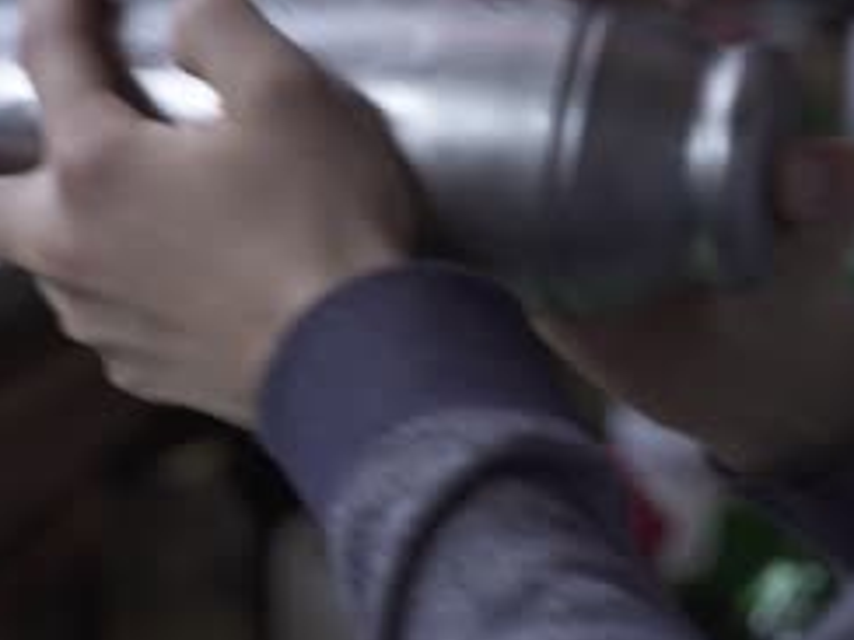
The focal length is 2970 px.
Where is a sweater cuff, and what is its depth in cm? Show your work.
Pixel: (397, 368)
Opposite edges: (260, 421), (526, 323)
Span in the image = √((526 − 260)² + (421 − 323)²) = 283 px
True span ≈ 7.5 cm
Depth = focal length × true span / span in the image = 2970 × 7.5 / 283 = 78.7 cm
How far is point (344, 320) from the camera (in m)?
0.787
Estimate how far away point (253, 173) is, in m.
0.804
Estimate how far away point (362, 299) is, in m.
0.788
